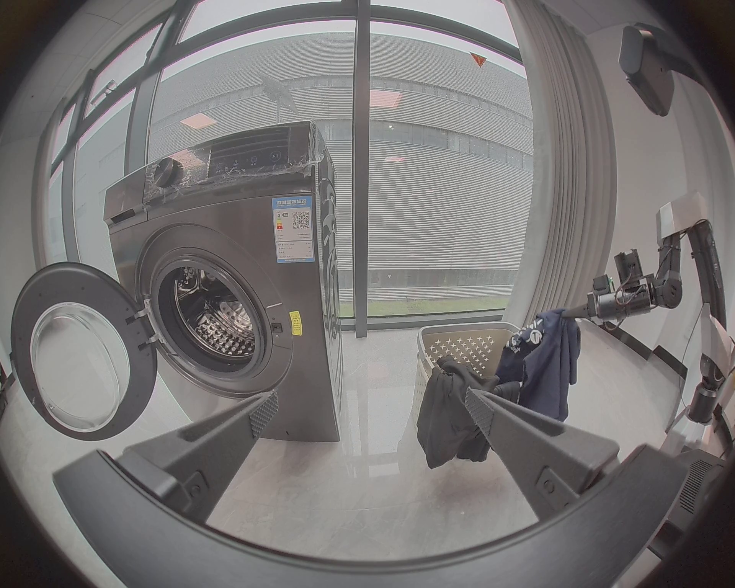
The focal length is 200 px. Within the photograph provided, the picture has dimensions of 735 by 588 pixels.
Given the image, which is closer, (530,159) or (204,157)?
(204,157)

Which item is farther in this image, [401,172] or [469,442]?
[401,172]

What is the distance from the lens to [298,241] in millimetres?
314

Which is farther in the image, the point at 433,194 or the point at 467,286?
the point at 467,286

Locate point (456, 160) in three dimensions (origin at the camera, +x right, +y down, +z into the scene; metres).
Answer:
(0.502, -0.756, 0.940)

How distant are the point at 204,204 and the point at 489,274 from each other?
4.936ft

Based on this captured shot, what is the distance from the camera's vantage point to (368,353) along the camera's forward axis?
102.9 cm

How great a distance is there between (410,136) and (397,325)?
110.6 cm

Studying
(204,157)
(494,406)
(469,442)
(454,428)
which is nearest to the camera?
(494,406)

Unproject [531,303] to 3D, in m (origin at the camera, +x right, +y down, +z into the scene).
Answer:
(1.030, 0.064, 1.025)

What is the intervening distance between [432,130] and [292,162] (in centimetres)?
103.1

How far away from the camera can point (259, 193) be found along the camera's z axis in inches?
10.91

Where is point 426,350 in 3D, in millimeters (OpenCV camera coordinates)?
(195, 188, 628)

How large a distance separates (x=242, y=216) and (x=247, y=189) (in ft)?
0.15

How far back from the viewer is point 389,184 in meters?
0.98

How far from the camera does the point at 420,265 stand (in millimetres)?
1184

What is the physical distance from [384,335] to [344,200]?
79.4 centimetres

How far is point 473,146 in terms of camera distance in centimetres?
90.3

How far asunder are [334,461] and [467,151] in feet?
5.11

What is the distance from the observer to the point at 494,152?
916mm

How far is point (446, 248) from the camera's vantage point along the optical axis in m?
1.15

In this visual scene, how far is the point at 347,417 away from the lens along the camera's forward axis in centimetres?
66.2

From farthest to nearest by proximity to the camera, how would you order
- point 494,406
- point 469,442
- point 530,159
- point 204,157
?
point 530,159
point 469,442
point 204,157
point 494,406
